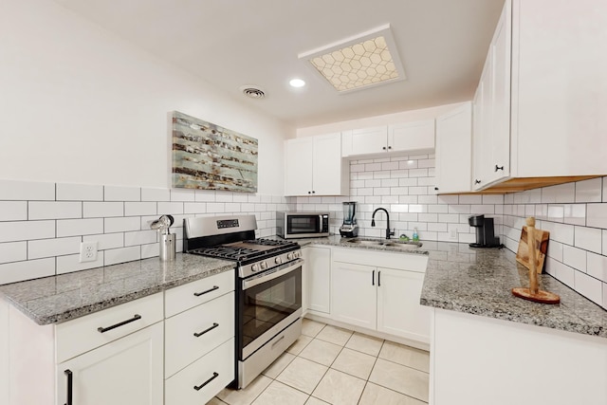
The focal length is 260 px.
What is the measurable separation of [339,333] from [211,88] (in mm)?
2569

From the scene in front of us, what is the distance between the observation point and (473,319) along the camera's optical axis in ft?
3.36

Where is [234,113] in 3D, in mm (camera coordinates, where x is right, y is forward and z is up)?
(-677, 2543, 877)

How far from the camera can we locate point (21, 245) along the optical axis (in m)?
1.27

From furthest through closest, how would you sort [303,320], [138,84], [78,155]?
[303,320], [138,84], [78,155]

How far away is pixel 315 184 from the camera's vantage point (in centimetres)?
310

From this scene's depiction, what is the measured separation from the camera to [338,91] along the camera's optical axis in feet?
7.75

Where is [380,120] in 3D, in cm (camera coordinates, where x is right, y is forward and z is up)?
(90, 300, 95)

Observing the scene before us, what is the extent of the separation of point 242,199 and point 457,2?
2.19 meters

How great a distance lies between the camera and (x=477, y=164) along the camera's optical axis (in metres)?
1.88

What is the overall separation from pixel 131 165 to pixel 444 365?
208 centimetres

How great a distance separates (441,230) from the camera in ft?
8.91

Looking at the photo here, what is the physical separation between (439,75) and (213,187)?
209cm

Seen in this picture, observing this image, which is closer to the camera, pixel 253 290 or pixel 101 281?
pixel 101 281

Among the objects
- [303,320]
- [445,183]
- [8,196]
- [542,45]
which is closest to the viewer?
[542,45]

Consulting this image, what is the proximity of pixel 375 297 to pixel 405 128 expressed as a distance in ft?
5.50

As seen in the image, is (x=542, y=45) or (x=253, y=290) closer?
(x=542, y=45)

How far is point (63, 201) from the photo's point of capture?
1415 mm

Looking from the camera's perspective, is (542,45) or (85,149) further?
(85,149)

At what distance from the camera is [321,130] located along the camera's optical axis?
3418 mm

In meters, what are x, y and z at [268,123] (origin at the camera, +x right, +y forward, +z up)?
(-0.41, 3.04, 0.93)

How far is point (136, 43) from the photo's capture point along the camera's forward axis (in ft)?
5.65

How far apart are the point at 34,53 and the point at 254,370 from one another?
2250 millimetres
